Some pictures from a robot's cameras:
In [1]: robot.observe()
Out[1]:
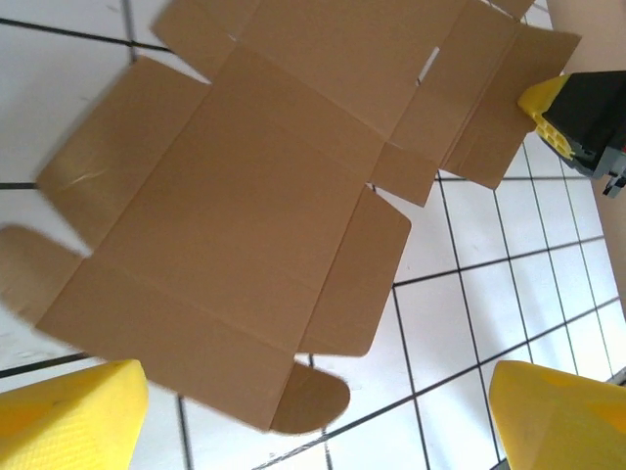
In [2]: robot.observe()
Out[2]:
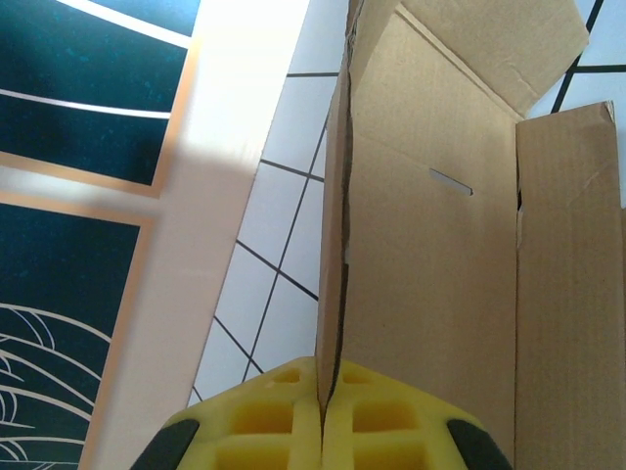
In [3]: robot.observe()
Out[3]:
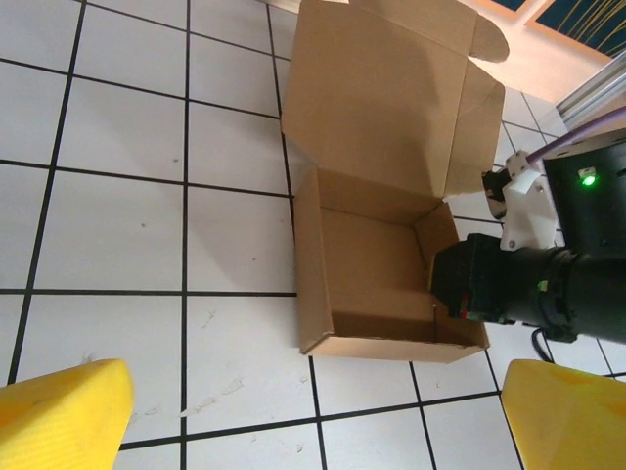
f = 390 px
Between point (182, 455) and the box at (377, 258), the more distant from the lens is the box at (377, 258).
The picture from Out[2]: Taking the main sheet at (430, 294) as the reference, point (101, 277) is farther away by 223 millimeters.
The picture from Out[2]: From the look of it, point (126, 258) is 400 millimeters from the camera.
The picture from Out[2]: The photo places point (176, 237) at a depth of 424 millimeters.
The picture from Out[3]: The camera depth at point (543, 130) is 685 millimeters.
